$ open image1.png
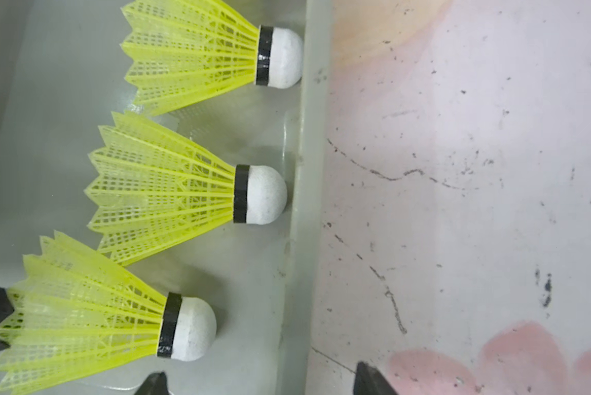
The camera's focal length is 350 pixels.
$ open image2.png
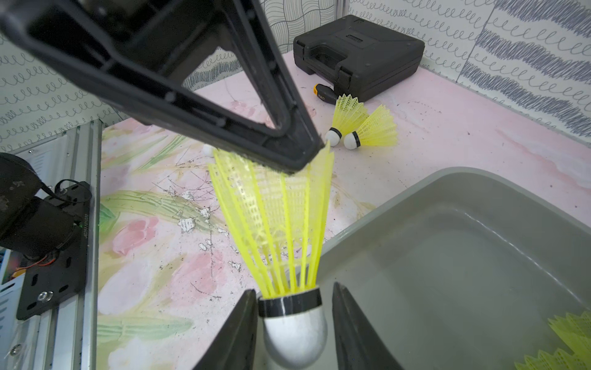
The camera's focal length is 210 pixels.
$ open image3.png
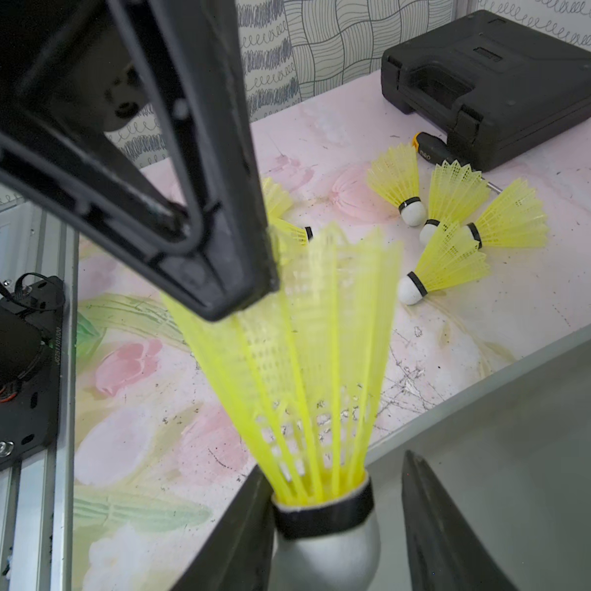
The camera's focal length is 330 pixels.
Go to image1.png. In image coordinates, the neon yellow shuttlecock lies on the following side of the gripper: left.
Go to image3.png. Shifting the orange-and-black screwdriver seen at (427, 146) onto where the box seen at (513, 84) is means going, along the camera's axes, 3.5 inches right, 2.1 inches up and 1.3 inches back.
